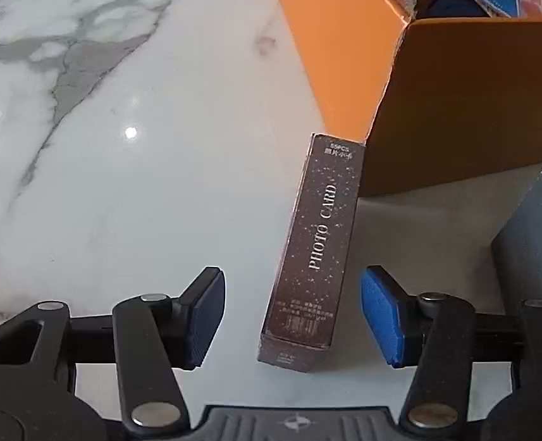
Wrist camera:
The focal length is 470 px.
Estimate the distance between the camera and the surface at [465, 42]. Use inches.
Answer: It's about 5.9 inches away.
Estimate the distance between the camera and the surface at [345, 80]. Use inches.
Answer: It's about 8.3 inches away.
Estimate the distance between the camera and the surface at [498, 76]. Use inches.
Answer: It's about 6.7 inches away.
Estimate the distance between the camera and the surface at [49, 79]. Use inches.
Answer: It's about 11.0 inches away.
